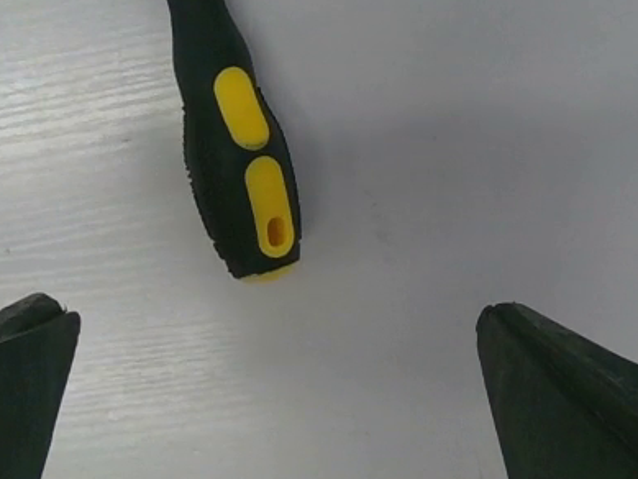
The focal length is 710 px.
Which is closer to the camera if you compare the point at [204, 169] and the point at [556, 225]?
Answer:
the point at [204, 169]
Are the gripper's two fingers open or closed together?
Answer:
Open
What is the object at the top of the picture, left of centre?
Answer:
A tool handle, likely a screwdriver's
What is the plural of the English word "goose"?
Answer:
Geese
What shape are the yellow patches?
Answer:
Long ovals with rounded ends
